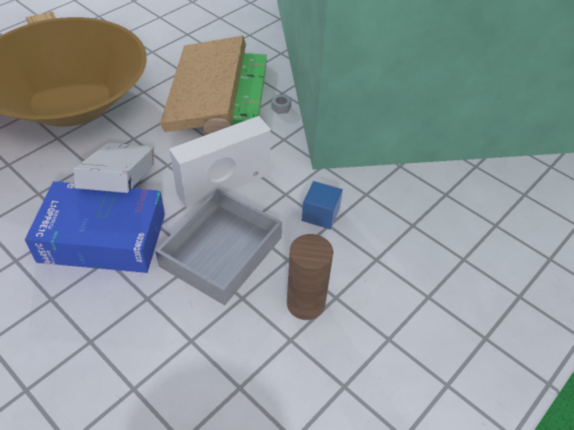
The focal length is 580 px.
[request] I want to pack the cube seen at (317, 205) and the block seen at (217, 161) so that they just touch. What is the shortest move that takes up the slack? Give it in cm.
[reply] 5.1
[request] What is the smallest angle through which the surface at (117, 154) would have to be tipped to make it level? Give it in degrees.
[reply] 27
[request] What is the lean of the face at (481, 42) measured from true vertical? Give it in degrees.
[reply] 0
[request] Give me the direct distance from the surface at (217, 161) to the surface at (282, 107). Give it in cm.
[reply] 13.2
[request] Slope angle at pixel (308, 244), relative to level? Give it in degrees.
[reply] 0
